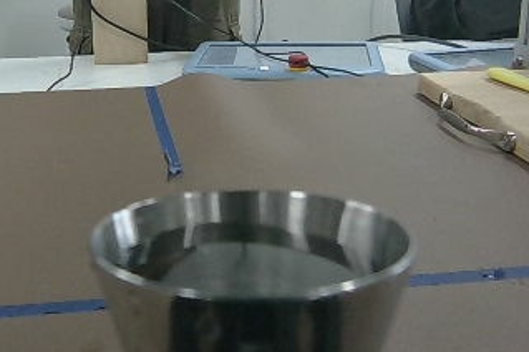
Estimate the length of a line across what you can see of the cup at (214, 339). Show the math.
Actual size: about 6.5 cm
Edge pixels: (120, 339), (385, 339)
Size in the image = 385 - 120 = 265 px
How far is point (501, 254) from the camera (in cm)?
38.3
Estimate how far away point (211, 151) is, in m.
0.545
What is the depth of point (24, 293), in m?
0.354
